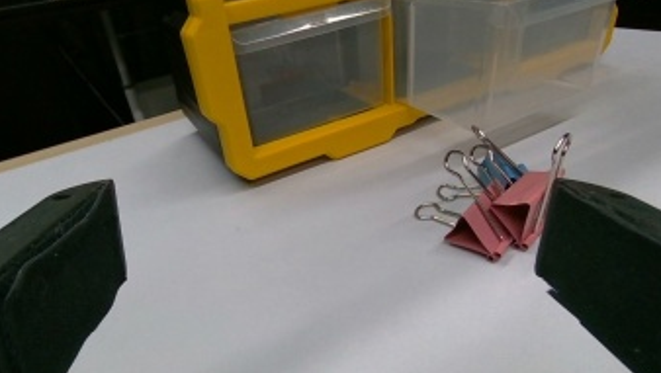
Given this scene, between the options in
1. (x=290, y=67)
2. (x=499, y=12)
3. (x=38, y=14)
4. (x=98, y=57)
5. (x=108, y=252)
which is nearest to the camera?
(x=108, y=252)

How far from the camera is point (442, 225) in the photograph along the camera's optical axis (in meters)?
0.24

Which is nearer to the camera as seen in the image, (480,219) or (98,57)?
(480,219)

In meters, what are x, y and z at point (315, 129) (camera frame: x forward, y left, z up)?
(0.310, 0.011, 0.041)

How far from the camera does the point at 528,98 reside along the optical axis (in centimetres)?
29.1

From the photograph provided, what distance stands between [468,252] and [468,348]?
0.06 meters

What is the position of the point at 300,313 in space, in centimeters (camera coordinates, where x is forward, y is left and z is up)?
(19.1, 1.4, -5.8)

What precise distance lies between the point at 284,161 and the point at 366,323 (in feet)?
0.47

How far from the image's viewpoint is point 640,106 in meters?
0.35

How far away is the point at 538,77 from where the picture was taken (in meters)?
0.29

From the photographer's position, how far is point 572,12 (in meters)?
0.28

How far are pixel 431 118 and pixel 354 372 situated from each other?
0.838 feet

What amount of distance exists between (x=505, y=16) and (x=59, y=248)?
24.1cm

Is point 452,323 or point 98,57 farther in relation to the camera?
point 98,57

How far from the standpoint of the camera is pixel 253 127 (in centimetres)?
28.8

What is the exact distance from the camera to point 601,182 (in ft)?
0.86

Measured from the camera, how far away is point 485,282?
200 millimetres

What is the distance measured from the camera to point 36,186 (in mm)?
325

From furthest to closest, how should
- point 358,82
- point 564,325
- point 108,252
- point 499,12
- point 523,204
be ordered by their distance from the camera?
point 358,82, point 499,12, point 523,204, point 564,325, point 108,252

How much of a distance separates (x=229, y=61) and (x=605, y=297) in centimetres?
22.4

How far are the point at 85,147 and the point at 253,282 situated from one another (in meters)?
0.29

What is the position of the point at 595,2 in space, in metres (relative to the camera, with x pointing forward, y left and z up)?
(0.268, -0.159, 0.111)

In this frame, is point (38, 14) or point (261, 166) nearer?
point (261, 166)
